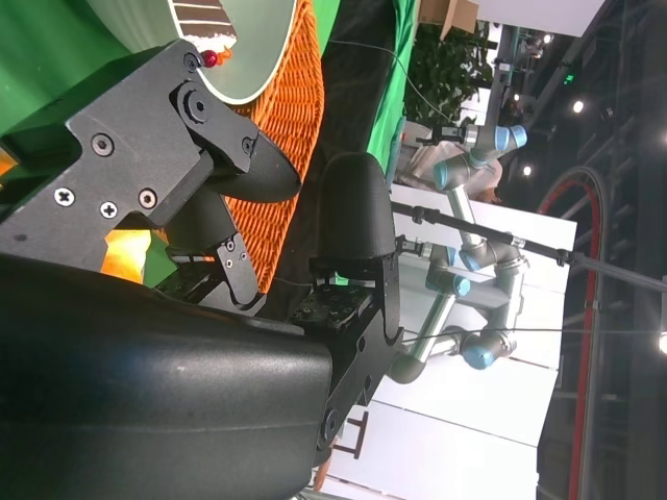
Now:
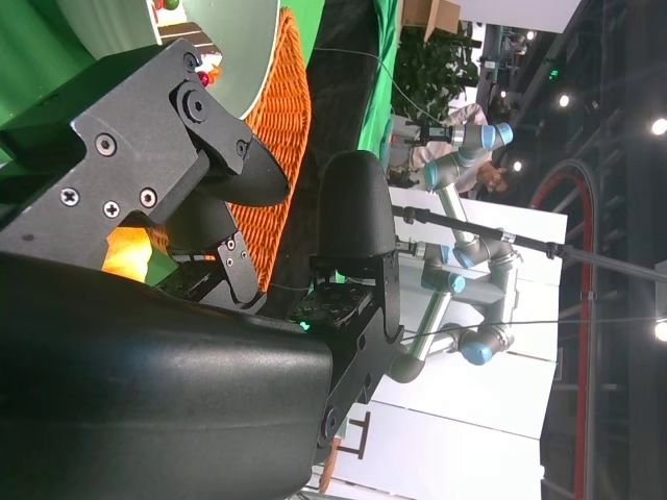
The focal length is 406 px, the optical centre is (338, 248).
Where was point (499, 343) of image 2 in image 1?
[502, 348]
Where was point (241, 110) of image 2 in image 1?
[250, 92]
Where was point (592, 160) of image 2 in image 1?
[604, 168]
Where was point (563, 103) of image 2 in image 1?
[577, 109]
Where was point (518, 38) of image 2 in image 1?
[534, 41]
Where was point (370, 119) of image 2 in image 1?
[382, 115]
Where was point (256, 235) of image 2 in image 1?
[262, 228]
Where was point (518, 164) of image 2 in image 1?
[528, 168]
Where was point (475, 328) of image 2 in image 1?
[478, 333]
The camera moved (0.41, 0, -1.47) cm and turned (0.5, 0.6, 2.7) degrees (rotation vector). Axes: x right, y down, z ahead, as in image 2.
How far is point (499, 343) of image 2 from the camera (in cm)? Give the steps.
In image 1: (502, 348)
Lens distortion: small
Without the rotation = (502, 348) rotated by (-0.5, -0.6, -2.7) degrees = (502, 344)
Parallax in x = 502 − 499 = 3 px, too small to triangulate
Depth by eye ≈ 162.8 cm
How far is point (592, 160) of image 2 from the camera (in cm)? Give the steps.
In image 1: (604, 168)
Lens distortion: small
Without the rotation = (604, 168) rotated by (-0.5, -0.6, -2.7) degrees = (594, 160)
Parallax in x = 594 − 592 = 2 px, too small to triangulate
Depth by eye ≈ 425.8 cm
